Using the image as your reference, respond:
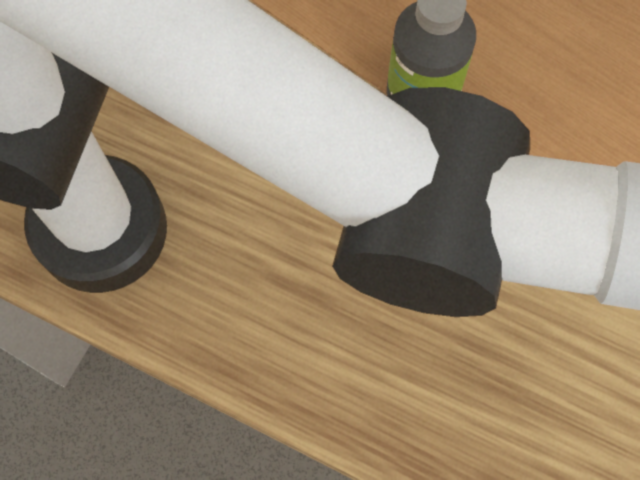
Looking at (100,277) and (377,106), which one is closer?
(377,106)

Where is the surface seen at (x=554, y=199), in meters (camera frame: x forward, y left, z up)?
(0.334, -0.090, 0.016)

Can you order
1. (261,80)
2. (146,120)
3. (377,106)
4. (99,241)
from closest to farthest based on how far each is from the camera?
(261,80)
(377,106)
(99,241)
(146,120)

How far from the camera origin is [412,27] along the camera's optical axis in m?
0.550

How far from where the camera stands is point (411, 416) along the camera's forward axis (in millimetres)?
559

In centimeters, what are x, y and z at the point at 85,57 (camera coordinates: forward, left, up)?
(29.1, 7.9, 6.1)

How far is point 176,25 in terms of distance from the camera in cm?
28.6

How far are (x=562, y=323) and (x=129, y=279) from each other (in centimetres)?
29.0

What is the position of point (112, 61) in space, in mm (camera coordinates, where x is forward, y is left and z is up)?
(290, 69, 60)

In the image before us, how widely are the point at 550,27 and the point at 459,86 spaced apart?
112 mm

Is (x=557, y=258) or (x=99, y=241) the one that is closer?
(x=557, y=258)

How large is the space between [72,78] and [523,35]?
0.365m

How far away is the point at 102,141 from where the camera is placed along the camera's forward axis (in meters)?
0.626

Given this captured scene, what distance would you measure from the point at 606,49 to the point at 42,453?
3.829 ft

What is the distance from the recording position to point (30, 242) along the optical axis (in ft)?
1.853

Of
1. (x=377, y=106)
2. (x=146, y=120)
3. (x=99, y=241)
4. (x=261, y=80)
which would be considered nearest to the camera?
(x=261, y=80)

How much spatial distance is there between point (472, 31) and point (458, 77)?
33 millimetres

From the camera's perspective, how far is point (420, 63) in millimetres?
557

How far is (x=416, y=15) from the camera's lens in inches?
21.39

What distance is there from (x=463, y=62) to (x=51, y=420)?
45.04 inches

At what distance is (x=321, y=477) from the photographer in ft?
4.722

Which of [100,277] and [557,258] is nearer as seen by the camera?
[557,258]

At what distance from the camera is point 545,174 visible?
34.0cm
